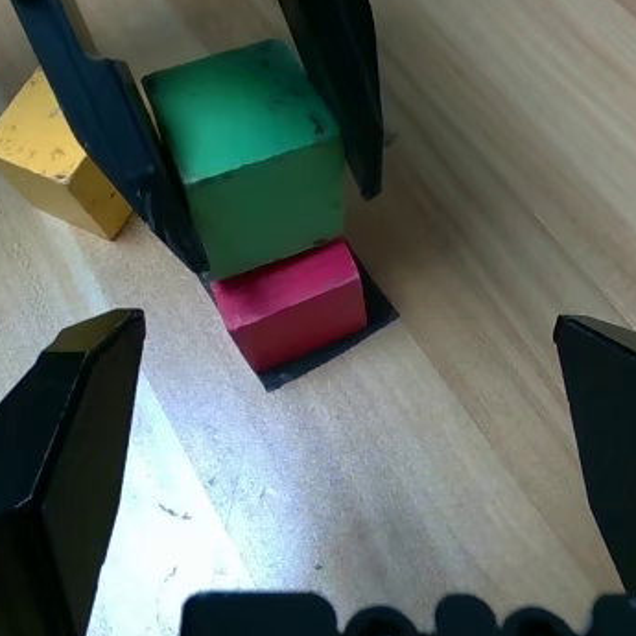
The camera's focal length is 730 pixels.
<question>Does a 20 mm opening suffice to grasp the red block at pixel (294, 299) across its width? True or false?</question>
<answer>false</answer>
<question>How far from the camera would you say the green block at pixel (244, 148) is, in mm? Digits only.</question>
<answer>176</answer>
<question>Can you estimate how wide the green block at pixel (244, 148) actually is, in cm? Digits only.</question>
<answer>4.2</answer>
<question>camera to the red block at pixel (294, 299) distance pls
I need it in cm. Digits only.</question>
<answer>20.3</answer>
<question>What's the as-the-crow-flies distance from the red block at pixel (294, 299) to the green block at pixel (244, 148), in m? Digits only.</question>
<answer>0.047</answer>
